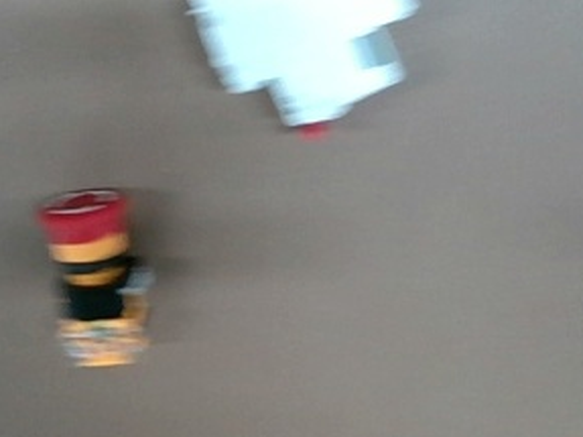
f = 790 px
The spot at pixel (500,80) is how far from the camera?
[1] 0.35m
[2] 0.75m
Answer: 1
The spot at pixel (445,55) is how far from the camera?
[1] 0.35m
[2] 0.17m
Answer: 1
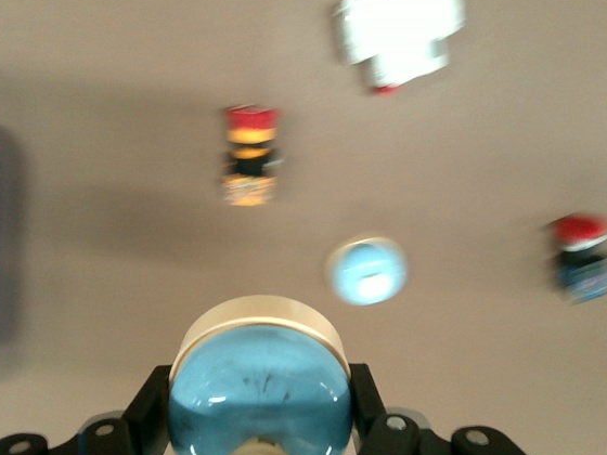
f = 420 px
The spot at pixel (301,295) is how far from the camera?
[1] 0.10m
[2] 0.41m
[3] 0.05m
[4] 0.21m
Answer: 2
The spot at pixel (80,378) is how far from the camera?
[1] 0.42m
[2] 0.23m
[3] 0.12m
Answer: 1
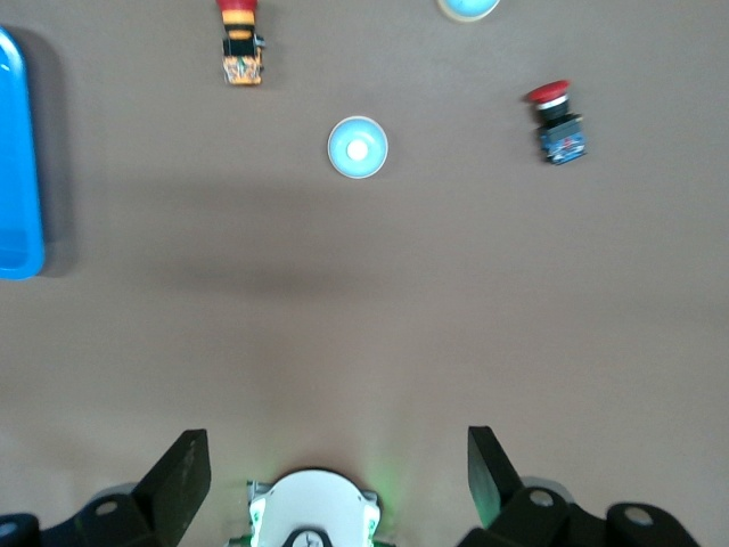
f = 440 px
The spot at pixel (251,523) is how far from the camera?
[1] 0.32m
[2] 0.66m
[3] 1.36m
Answer: 2
The spot at pixel (134,242) is how far from the camera?
[1] 0.51m
[2] 1.01m
[3] 0.72m
Answer: 1
